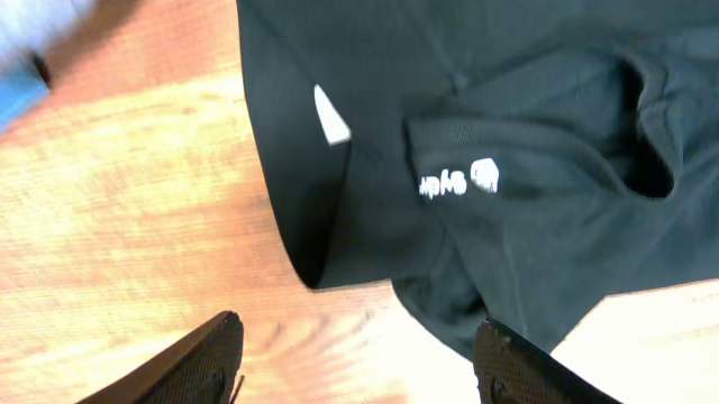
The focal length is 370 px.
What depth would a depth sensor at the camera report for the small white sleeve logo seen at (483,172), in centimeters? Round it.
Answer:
20 centimetres
